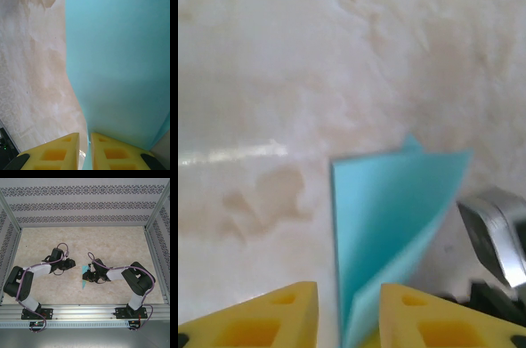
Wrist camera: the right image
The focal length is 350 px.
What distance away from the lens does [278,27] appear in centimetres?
14.5

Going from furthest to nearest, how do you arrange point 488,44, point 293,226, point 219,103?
point 488,44 → point 293,226 → point 219,103

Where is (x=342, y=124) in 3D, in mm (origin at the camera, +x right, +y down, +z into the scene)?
(-5, -24, 175)

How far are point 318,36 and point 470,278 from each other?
0.23 metres

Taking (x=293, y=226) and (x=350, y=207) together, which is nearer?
(x=293, y=226)

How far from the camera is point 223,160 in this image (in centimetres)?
13.2

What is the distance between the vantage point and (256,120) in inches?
5.55

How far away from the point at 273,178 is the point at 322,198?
30 mm

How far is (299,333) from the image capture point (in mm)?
65

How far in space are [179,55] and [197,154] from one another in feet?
0.11

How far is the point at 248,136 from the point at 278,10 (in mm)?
55

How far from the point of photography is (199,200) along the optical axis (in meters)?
0.13

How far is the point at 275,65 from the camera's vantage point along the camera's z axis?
14.5cm

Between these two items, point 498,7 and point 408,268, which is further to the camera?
point 498,7

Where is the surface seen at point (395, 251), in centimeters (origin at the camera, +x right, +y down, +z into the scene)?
(2.6, 4.5, 20.7)

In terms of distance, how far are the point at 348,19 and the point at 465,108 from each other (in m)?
0.13

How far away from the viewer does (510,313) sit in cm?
17.5

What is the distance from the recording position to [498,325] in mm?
68

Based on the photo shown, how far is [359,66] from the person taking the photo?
0.18 m

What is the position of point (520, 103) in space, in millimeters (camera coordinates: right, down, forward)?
(167, -70, 347)

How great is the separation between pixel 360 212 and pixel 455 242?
0.11m

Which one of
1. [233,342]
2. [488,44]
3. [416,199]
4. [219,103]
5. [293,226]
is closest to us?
[233,342]

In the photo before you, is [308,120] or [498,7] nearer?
[308,120]
